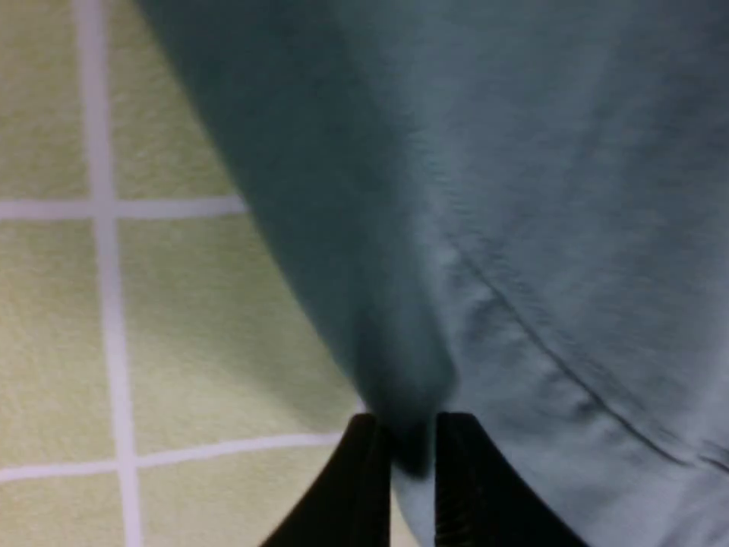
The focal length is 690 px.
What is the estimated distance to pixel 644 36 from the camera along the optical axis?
8.4cm

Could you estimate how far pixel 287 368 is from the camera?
10.3 cm

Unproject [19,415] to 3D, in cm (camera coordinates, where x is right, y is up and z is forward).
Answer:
(-4.8, -2.0, 9.7)

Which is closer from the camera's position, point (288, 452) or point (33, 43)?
point (33, 43)

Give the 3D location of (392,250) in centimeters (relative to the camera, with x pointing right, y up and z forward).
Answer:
(0.4, 0.3, 9.4)

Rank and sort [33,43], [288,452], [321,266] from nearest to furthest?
[33,43] < [321,266] < [288,452]

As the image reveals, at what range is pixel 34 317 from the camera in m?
0.090

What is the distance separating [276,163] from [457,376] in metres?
0.047

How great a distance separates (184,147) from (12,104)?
0.017m

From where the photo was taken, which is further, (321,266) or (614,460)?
(614,460)

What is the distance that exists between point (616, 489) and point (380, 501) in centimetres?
7.2

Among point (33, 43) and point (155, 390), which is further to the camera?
point (155, 390)

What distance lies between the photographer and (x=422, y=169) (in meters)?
0.087

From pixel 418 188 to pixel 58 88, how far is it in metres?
0.042

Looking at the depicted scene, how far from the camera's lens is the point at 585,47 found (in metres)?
0.082

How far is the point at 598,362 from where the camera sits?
0.379ft

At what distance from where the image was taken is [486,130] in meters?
0.086

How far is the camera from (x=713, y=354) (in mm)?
123

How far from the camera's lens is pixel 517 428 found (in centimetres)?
12.1

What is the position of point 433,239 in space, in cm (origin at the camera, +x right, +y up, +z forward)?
(0.9, 0.5, 9.3)

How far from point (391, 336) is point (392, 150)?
0.099ft

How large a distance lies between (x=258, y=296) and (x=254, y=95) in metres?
0.028

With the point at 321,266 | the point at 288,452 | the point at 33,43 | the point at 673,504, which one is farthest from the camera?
the point at 673,504
